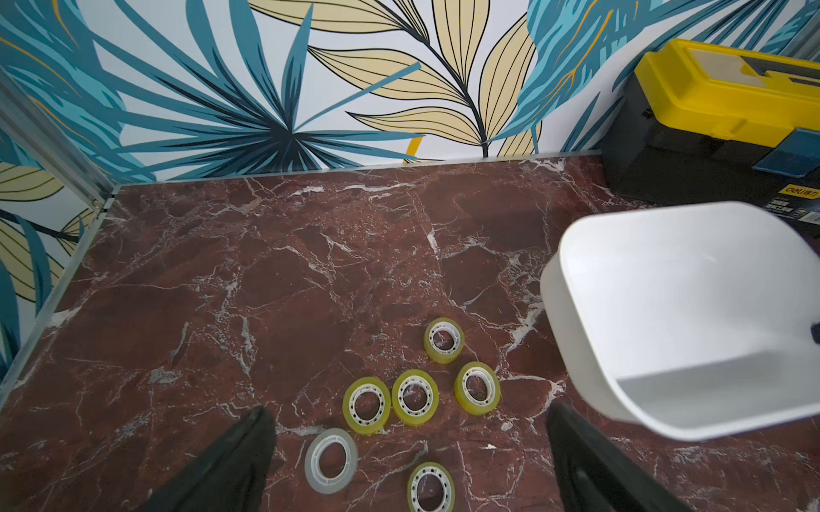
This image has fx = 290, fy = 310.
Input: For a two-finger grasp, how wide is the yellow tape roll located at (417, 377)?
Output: about 47 mm
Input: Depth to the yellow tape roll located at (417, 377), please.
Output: about 305 mm
